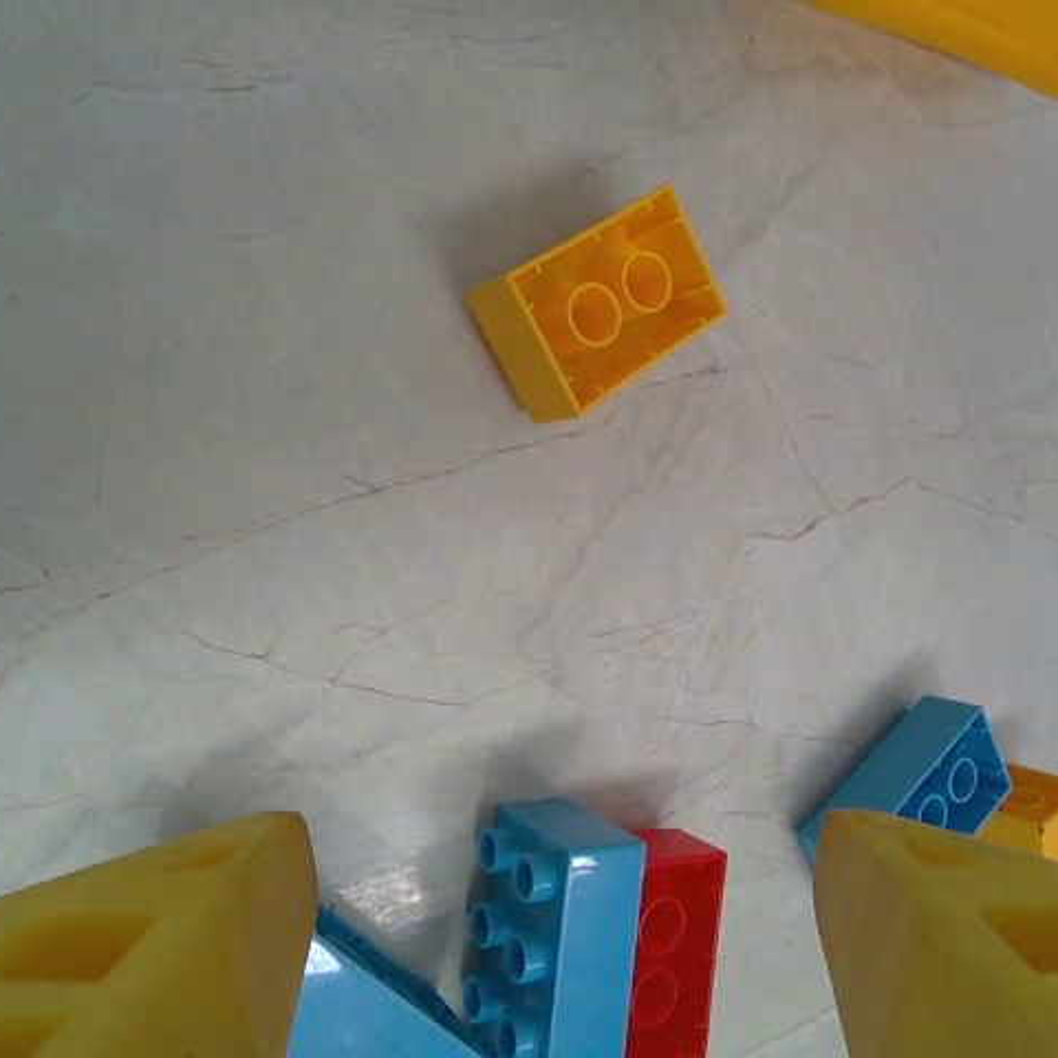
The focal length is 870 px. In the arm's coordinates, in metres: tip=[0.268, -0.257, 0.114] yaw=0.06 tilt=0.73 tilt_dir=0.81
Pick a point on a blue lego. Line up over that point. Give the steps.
Blue lego: pixel (547, 992)
Spot straight below the gripper: (301, 716)
Gap right in the image ~ 0.039 m
Gap up in the image ~ -0.054 m
Image right, in the arm's axes = (cos(yaw), sin(yaw)) = (cos(0.06), sin(0.06)) = (0.998, 0.060)
Image up, in the arm's axes = (-sin(yaw), cos(yaw)) = (-0.060, 0.998)
Move = gap right * image right + gap up * image up = 0.039 * (0.998, 0.060) + (-0.054) * (-0.060, 0.998) = (0.042, -0.052) m
New position = tip + move = (0.268, -0.257) + (0.042, -0.052) = (0.310, -0.309) m
Distance to move = sqrt(0.042**2 + (-0.052)**2) = 0.067 m
Lined up before the move (within 0.02 m)? 0.067 >= 0.02, so no
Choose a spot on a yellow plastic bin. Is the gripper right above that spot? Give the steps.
Yellow plastic bin: pixel (1050, 45)
Spot straight below the gripper: (301, 716)
Gap right in the image ~ 0.193 m
Gap up in the image ~ 0.172 m
Image right, in the arm's axes = (cos(yaw), sin(yaw)) = (cos(0.06), sin(0.06)) = (0.998, 0.060)
Image up, in the arm's axes = (-sin(yaw), cos(yaw)) = (-0.060, 0.998)
Move = gap right * image right + gap up * image up = 0.193 * (0.998, 0.060) + 0.172 * (-0.060, 0.998) = (0.182, 0.183) m
New position = tip + move = (0.268, -0.257) + (0.182, 0.183) = (0.450, -0.074) m
Distance to move = sqrt(0.182**2 + 0.183**2) = 0.258 m
Lined up (within 0.02 m)? 0.258 >= 0.02, so no
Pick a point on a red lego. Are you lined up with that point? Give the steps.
Red lego: pixel (684, 891)
Spot straight below the gripper: (301, 716)
Gap right in the image ~ 0.079 m
Gap up in the image ~ -0.045 m
Image right, in the arm's axes = (cos(yaw), sin(yaw)) = (cos(0.06), sin(0.06)) = (0.998, 0.060)
Image up, in the arm's axes = (-sin(yaw), cos(yaw)) = (-0.060, 0.998)
Move = gap right * image right + gap up * image up = 0.079 * (0.998, 0.060) + (-0.045) * (-0.060, 0.998) = (0.082, -0.040) m
New position = tip + move = (0.268, -0.257) + (0.082, -0.040) = (0.350, -0.297) m
Distance to move = sqrt(0.082**2 + (-0.040)**2) = 0.091 m
Lined up (within 0.02 m)? 0.091 >= 0.02, so no
